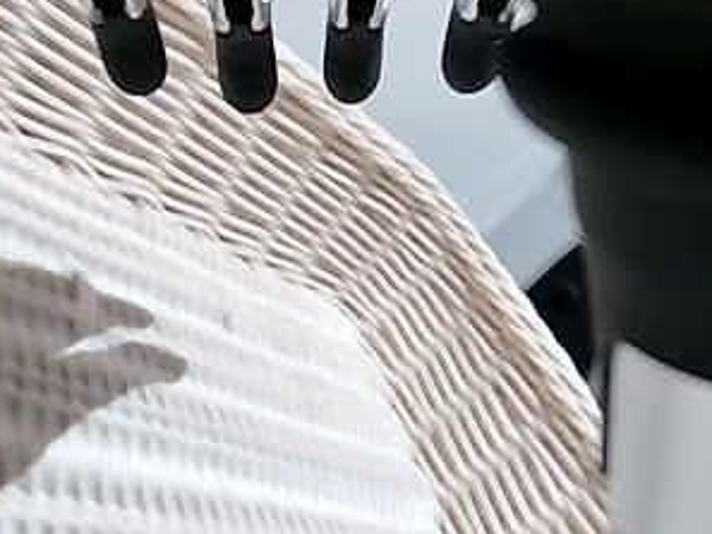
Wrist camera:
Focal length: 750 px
Can you tell me whether the spot at (437, 336) or the spot at (49, 283) is closer to the camera? -> the spot at (49, 283)
Can you tell me whether the spot at (161, 295) or the spot at (658, 295) is closer to the camera? -> the spot at (658, 295)
Can you tell me whether the spot at (152, 314) or the spot at (68, 422) is closer to the camera? -> the spot at (68, 422)
Judge whether the spot at (483, 305) lies more than 700 mm away from the camera. -> No
Not the pixel distance, the real one: how far is the spot at (49, 283) from the spot at (161, 295)? No need to be exact. -> My estimate is 39 mm.
